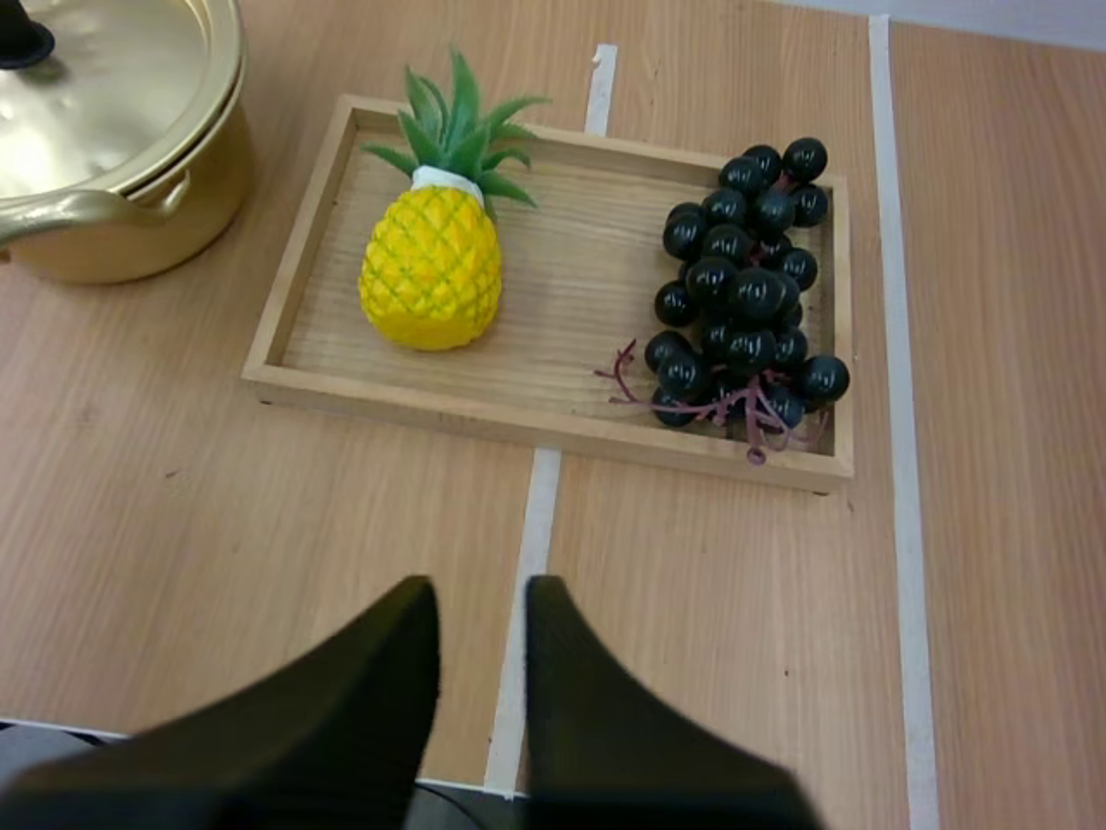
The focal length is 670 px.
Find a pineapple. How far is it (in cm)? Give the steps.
Position in the image: (432, 275)
Endpoints: (432, 349), (461, 55)
Size in the image = sqrt((461 - 432)^2 + (349 - 55)^2) = 295 px
True size: about 12.3 cm
Distance from the camera = focal length * true size / size in the image = 670 * 12.3 / 295 = 27.9 cm
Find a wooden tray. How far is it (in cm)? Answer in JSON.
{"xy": [584, 263], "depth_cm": 33.0}
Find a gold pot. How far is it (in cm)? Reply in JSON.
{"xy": [125, 139], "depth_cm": 26.3}
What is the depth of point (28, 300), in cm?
31.4
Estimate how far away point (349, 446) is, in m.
0.299
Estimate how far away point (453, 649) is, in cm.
27.2
